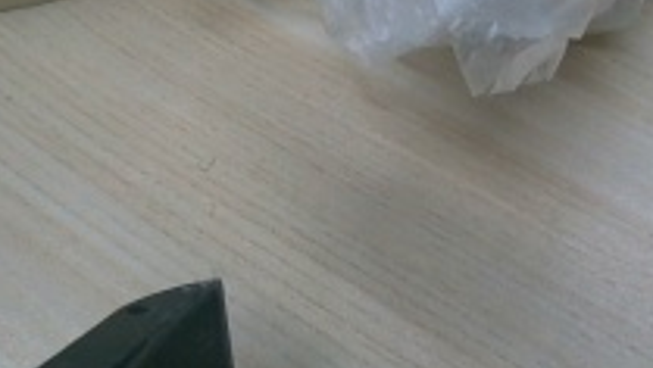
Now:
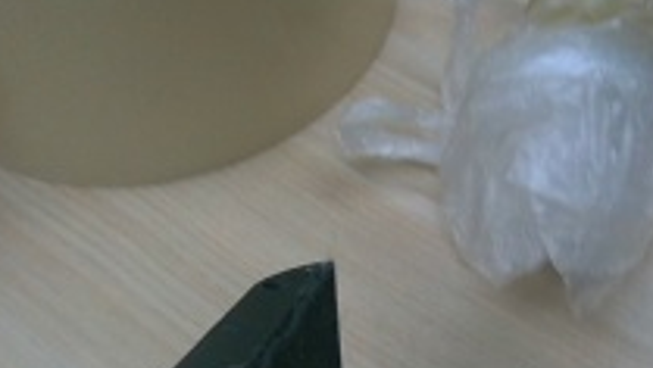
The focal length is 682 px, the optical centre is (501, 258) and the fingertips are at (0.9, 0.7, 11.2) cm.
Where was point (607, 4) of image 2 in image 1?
out of view
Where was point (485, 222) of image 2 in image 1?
out of view
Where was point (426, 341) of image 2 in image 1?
[315, 192]
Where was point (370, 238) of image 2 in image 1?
[252, 72]
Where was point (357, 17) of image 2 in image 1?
out of view
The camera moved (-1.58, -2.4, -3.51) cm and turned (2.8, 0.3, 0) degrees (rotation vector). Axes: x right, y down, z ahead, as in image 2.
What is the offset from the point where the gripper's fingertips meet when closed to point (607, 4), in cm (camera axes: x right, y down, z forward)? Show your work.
Same point in image 1: out of view, so can't triangulate
Depth: about 13.3 cm
Right of the camera = (x - centre x) * depth / focal length = (607 - 501) * 13.3 / 682 = 2.1 cm
Down from the camera = (y - centre y) * depth / focal length = (4 - 258) * 13.3 / 682 = -5.0 cm
Offset = (right, down, depth) - fingertips = (2.1, -5.0, 13.3) - (0.9, 0.7, 11.2) = (1.2, -5.7, 2.1) cm
If I closed now, would that point be between the fingertips? no
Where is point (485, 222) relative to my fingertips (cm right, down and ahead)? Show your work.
Same point in image 1: out of view, so can't triangulate
Depth: about 12.2 cm
Right of the camera = (x - centre x) * depth / focal length = (485 - 501) * 12.2 / 682 = -0.3 cm
Down from the camera = (y - centre y) * depth / focal length = (222 - 258) * 12.2 / 682 = -0.6 cm
Offset = (right, down, depth) - fingertips = (-0.3, -0.6, 12.2) - (0.9, 0.7, 11.2) = (-1.2, -1.3, 1.0) cm
If I closed now, would that point be between the fingertips? maybe
